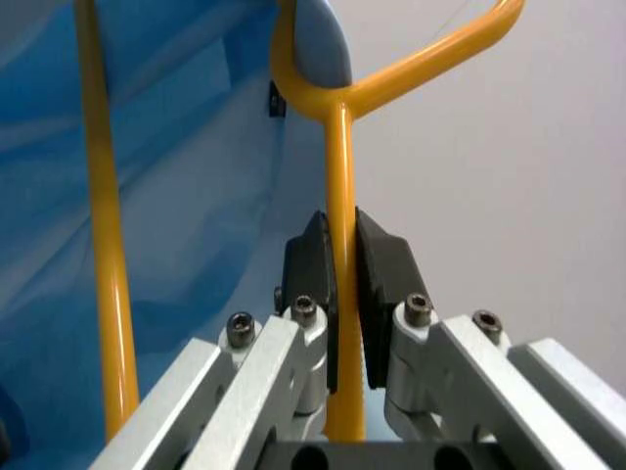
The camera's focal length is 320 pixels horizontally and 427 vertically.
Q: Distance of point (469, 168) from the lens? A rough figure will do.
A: 53cm
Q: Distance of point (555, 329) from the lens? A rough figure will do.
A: 48cm
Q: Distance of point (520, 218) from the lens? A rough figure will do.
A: 51cm
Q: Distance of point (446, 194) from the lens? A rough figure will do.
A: 54cm
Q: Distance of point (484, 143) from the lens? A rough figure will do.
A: 53cm
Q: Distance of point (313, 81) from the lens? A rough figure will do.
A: 14cm
